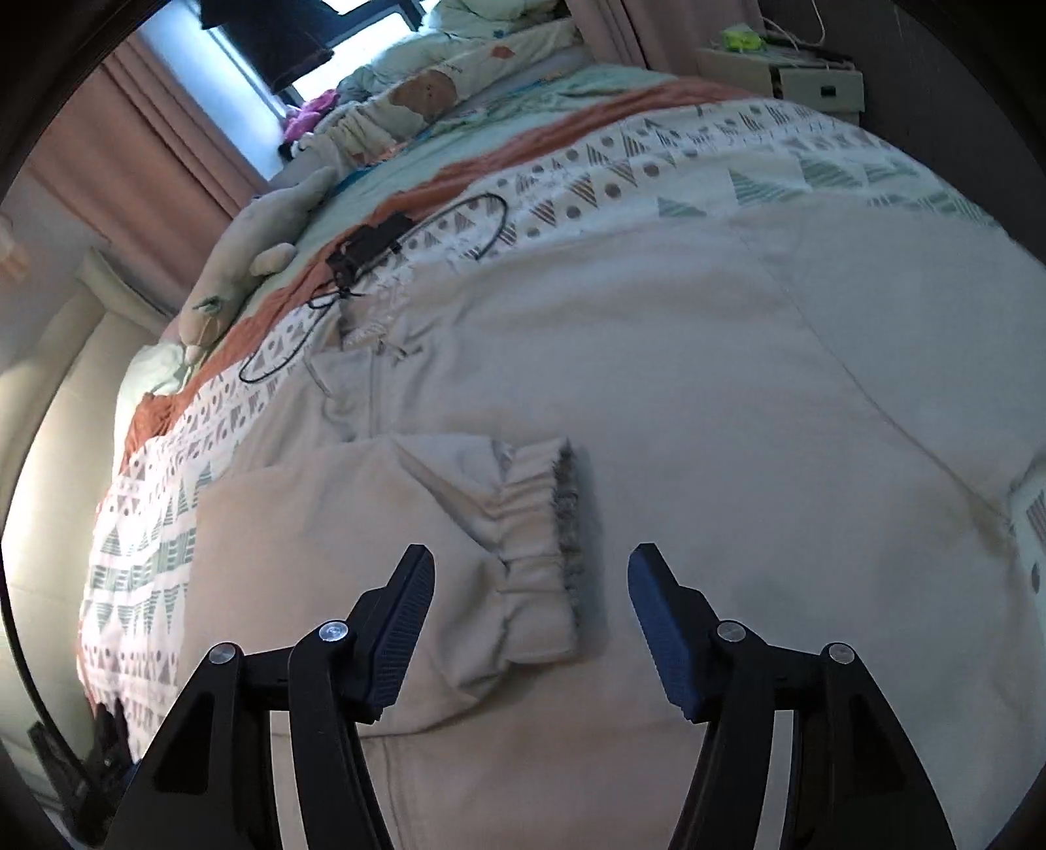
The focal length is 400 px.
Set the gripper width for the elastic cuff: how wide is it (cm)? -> Approximately 3.9cm.
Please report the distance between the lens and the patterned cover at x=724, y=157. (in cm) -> 29.7cm.
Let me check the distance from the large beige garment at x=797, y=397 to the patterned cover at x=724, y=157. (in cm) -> Around 29.8cm, point to point.
